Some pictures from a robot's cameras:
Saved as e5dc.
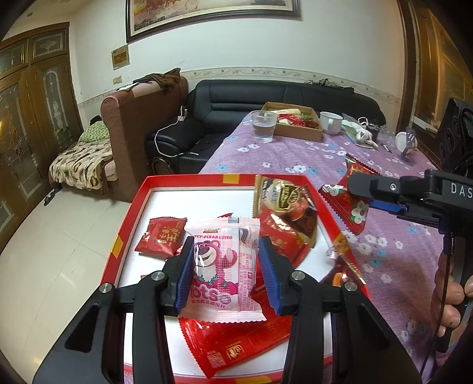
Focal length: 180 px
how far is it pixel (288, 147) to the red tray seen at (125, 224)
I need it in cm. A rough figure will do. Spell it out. Forty centimetres.
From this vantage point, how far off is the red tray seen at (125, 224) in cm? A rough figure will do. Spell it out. Twenty centimetres.
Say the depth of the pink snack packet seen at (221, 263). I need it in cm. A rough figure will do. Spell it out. Ten centimetres.
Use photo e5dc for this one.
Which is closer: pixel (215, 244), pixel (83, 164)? Pixel (215, 244).
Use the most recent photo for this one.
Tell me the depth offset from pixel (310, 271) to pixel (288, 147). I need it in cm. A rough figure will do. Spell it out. Twenty-six centimetres.
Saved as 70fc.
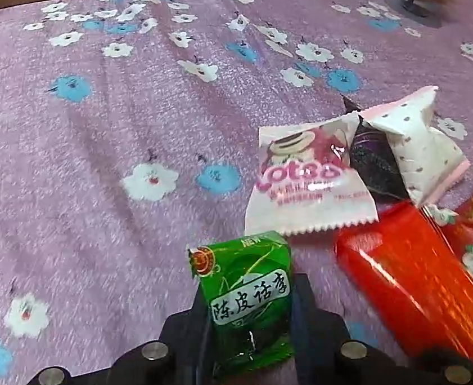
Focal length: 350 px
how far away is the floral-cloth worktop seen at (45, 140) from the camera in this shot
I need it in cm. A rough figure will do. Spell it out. Seventeen centimetres.
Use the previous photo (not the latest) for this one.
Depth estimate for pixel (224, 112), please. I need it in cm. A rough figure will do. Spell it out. One hundred forty-six centimetres.
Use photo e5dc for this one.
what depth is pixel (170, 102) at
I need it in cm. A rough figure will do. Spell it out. One hundred thirty-five centimetres.
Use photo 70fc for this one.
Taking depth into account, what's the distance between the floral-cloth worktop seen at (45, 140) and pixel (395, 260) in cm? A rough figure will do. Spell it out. Eighteen centimetres.
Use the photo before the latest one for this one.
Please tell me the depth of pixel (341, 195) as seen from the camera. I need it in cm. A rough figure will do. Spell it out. Thirteen centimetres.
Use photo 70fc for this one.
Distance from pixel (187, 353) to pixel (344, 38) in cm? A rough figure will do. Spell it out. Twenty-eight centimetres.
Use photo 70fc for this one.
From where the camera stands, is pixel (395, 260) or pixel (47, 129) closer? Pixel (395, 260).
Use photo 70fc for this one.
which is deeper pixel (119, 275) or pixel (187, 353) Pixel (119, 275).
